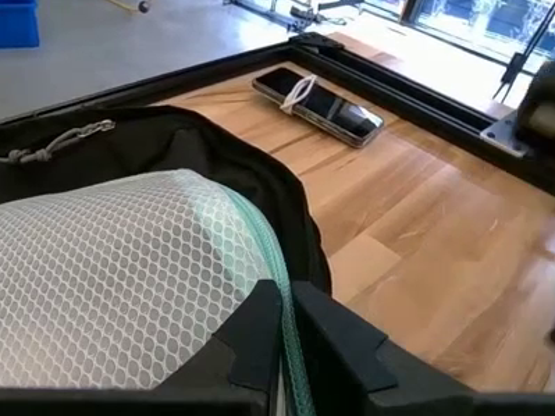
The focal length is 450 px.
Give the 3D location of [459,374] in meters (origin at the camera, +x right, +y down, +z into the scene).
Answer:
(0.123, 0.113, 0.313)

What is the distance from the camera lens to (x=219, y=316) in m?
0.134

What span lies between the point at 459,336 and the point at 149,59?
224.9 centimetres

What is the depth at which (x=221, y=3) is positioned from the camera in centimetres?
315.0

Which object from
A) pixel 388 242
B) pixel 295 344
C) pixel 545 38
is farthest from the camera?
pixel 545 38

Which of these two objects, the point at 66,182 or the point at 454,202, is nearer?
the point at 66,182

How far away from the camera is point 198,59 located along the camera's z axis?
7.806 feet

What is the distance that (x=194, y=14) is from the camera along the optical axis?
2.884m

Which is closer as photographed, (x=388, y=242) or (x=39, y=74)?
(x=388, y=242)

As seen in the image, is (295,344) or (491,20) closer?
(295,344)

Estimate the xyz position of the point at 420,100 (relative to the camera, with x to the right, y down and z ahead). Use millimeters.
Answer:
(185, -140, 617)

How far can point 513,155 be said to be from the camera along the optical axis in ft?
1.750

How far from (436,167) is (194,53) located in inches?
85.18

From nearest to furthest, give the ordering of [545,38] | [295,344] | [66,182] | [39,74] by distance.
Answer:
[295,344] < [66,182] < [39,74] < [545,38]

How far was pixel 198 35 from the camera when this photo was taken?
8.628 feet

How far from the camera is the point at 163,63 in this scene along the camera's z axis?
7.454 feet

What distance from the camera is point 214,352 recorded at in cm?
6.9

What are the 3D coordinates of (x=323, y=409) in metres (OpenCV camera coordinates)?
(0.007, 0.030, 0.066)

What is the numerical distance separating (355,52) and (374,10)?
2.963 metres

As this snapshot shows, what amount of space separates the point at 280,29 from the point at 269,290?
10.159 ft

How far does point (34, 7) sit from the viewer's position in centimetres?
203.3

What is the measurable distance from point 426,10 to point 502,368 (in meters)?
3.275

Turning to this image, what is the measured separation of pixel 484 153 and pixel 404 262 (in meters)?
0.235
